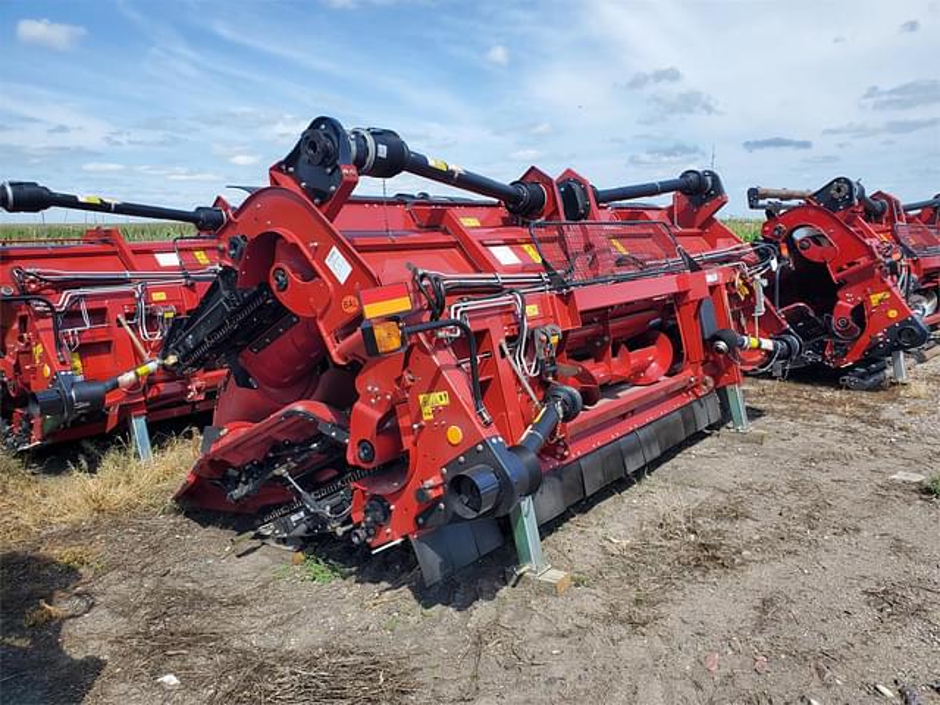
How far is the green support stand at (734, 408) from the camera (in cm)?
626.2
